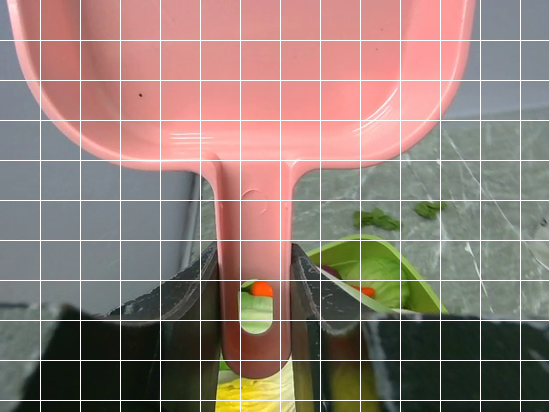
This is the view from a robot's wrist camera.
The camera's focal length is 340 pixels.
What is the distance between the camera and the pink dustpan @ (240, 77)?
12.9 cm.
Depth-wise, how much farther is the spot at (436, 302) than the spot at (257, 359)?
33.3 cm.
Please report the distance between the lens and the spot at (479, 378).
3.1 cm.
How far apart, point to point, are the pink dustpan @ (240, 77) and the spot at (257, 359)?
10.8 cm.
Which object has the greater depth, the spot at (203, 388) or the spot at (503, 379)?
The spot at (203, 388).
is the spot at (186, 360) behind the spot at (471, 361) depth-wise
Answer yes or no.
Yes.
